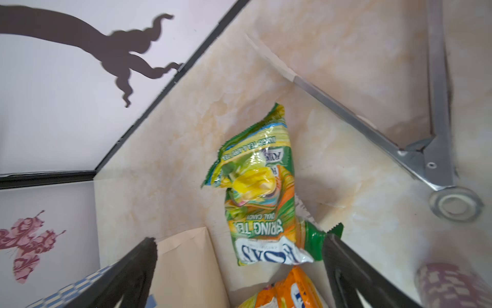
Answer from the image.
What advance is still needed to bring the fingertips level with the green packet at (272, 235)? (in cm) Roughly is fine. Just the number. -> 5
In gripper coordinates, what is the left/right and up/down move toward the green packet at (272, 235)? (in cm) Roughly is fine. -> right by 3, down by 5
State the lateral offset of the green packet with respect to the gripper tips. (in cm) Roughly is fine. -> right by 3
